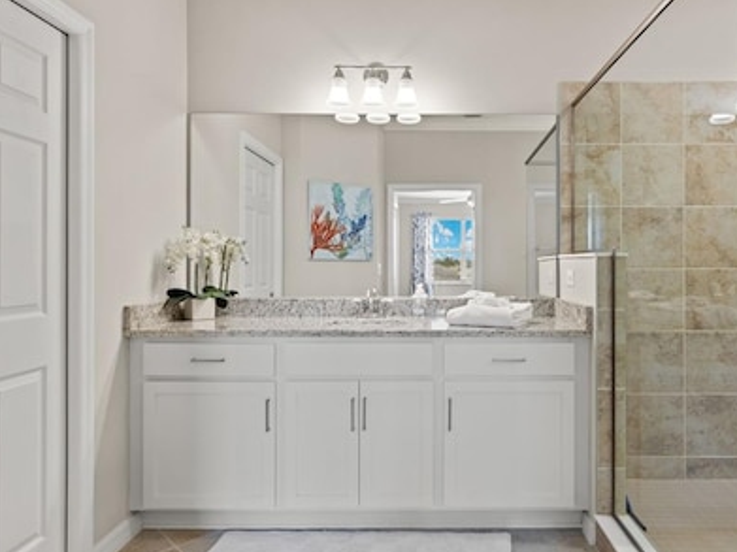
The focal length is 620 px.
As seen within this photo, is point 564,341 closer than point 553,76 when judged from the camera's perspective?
Yes

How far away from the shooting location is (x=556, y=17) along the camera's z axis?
2.93 metres

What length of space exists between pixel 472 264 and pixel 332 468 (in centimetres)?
116

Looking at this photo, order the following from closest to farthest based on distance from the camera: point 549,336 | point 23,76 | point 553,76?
point 23,76
point 549,336
point 553,76

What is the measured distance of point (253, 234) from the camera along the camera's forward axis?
311 cm

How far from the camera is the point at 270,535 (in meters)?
2.57

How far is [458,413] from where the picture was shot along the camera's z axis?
8.28 ft

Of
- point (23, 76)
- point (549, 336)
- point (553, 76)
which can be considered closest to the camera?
point (23, 76)

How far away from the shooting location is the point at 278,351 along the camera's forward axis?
8.53ft

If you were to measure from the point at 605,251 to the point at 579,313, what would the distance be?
1.02 ft

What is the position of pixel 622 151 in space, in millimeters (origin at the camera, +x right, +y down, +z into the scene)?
(986, -482, 2316)

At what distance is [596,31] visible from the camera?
114 inches

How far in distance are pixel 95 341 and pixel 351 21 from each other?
1.86 m

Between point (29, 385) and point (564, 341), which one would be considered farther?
point (564, 341)

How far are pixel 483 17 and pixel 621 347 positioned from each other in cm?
172

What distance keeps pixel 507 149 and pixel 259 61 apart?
4.24 feet

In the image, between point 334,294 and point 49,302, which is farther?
point 334,294

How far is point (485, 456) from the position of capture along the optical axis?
2510 mm

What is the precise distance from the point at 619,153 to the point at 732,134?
2.46ft

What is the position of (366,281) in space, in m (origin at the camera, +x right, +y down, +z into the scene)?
(0.00, 0.03, 3.09)

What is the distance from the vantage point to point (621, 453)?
92.1 inches

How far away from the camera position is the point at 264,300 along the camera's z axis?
10.2 ft

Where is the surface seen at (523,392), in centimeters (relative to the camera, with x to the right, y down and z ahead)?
(64, 48, 251)
